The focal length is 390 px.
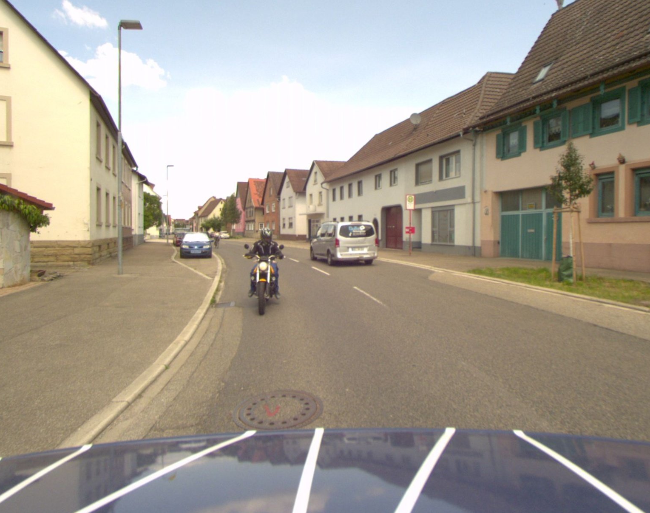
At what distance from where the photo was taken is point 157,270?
15575 mm

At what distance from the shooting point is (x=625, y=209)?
1167 centimetres

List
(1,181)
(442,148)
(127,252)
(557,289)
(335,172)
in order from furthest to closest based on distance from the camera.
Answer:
1. (335,172)
2. (127,252)
3. (442,148)
4. (1,181)
5. (557,289)

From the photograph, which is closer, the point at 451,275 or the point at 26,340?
the point at 26,340

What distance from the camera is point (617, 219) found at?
38.9ft

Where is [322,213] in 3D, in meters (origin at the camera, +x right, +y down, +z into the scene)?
(-0.24, -4.47, 39.99)

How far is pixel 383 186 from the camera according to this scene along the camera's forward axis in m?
27.4

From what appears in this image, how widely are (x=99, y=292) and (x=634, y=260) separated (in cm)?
1505

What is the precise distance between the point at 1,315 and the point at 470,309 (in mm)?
9009

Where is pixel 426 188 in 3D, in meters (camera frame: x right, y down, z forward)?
(5.83, -3.92, 22.06)

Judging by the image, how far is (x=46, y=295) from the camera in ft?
31.2

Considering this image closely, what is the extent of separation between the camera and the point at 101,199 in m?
17.9

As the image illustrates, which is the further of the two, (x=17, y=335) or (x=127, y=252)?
(x=127, y=252)

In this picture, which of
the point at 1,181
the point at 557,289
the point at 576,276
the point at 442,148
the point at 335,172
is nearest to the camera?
the point at 557,289

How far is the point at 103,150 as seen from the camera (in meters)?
18.1

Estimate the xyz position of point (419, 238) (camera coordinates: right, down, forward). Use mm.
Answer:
(5847, -1124, 23917)

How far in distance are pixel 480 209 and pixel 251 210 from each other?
204 ft

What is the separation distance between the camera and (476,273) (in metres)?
12.5

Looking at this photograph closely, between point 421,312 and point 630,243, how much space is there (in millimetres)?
8335

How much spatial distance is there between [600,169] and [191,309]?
1310 centimetres

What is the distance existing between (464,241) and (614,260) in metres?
7.41

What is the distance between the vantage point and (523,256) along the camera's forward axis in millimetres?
16089

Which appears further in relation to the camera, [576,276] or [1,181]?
[1,181]
